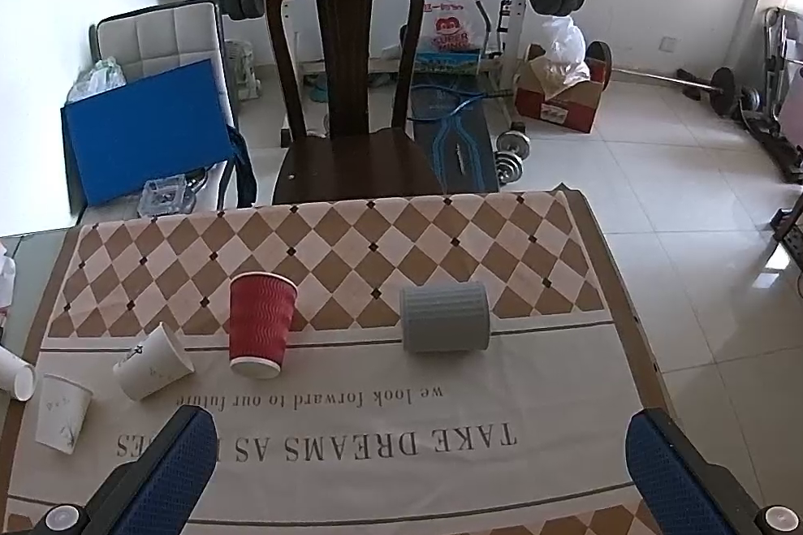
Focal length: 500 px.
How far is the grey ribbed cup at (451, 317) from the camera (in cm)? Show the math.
Actual span ≈ 10.2 cm
Edge pixels: (402, 321), (489, 314)
Span in pixels = √((489 - 402)² + (321 - 314)²) = 87 px
Distance = focal length · actual span / span in pixels = 500 · 10.2 / 87 = 58.6 cm
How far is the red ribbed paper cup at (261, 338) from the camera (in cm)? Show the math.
Actual span ≈ 12.9 cm
Edge pixels: (260, 378), (264, 272)
Span in pixels = √((264 - 260)² + (378 - 272)²) = 106 px
Distance = focal length · actual span / span in pixels = 500 · 12.9 / 106 = 60.8 cm
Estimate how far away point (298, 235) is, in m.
0.75
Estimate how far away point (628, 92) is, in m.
2.57
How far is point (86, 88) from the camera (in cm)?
108.9
